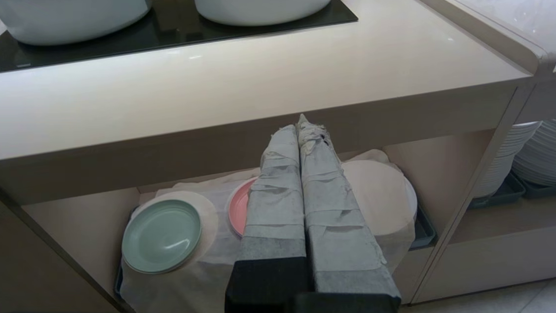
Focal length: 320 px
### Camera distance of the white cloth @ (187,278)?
The white cloth @ (187,278) sits about 0.723 m away.

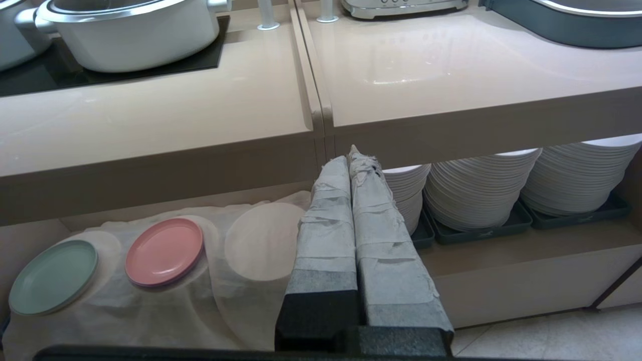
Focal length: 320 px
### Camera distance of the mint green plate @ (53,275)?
The mint green plate @ (53,275) sits about 0.797 m away.

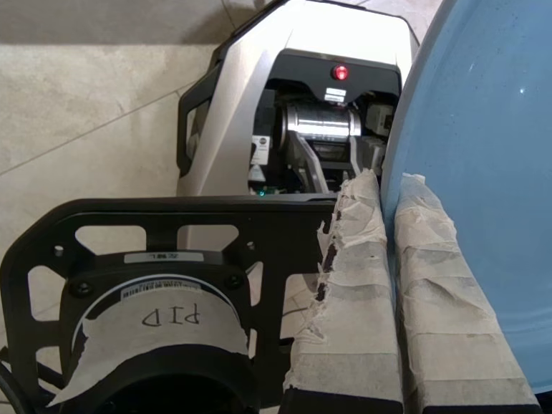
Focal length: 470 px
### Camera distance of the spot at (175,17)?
The spot at (175,17) sits about 1.026 m away.

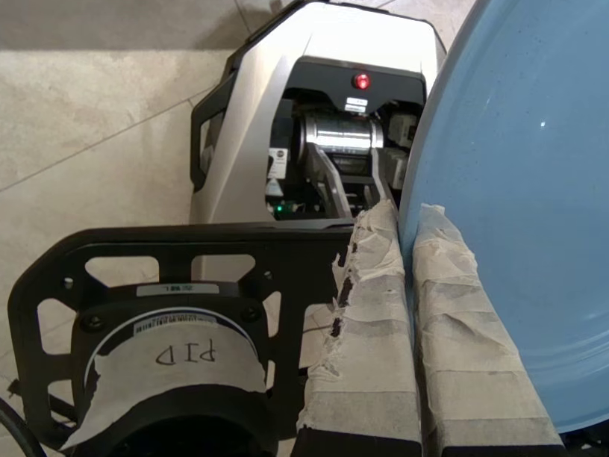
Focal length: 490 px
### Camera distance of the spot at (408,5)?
The spot at (408,5) sits about 1.087 m away.

